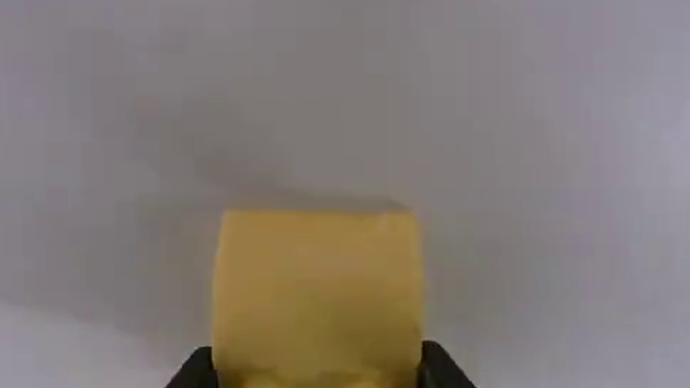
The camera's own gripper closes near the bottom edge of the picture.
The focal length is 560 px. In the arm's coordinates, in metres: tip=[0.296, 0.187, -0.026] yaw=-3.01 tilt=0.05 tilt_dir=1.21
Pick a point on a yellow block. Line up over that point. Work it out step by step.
Yellow block: pixel (319, 284)
Going straight down, the gripper lands at: (324, 375)
Gap right in the image: about -0.001 m
Gap up in the image: about 0.021 m
Image right, in the arm's axes = (cos(yaw), sin(yaw)) = (cos(-3.01), sin(-3.01)) = (-0.991, -0.131)
Image up, in the arm's axes = (-sin(yaw), cos(yaw)) = (0.131, -0.991)
Move = gap right * image right + gap up * image up = -0.001 * (-0.991, -0.131) + 0.021 * (0.131, -0.991) = (0.004, -0.021) m
New position = tip + move = (0.296, 0.187) + (0.004, -0.021) = (0.300, 0.166) m
Distance to move = sqrt(0.004^2 + (-0.021)^2) = 0.021 m
Lined up to begin with (within 0.02 m)? 0.021 >= 0.02, so no
